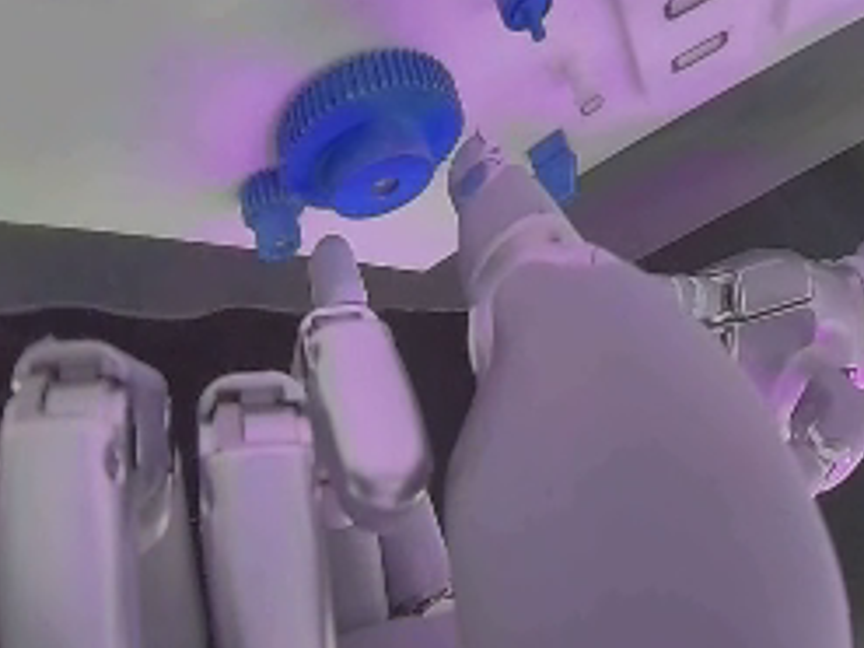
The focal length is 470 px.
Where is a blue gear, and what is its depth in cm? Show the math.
Pixel: (362, 138)
Edges: (369, 54), (369, 215)
Apparent span = 215 - 54 = 161 px
Actual span ≈ 4.4 cm
Depth = focal length * actual span / apparent span = 470 * 4.4 / 161 = 12.8 cm
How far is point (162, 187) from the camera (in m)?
0.134
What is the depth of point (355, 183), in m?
0.139
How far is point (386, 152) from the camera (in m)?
0.131
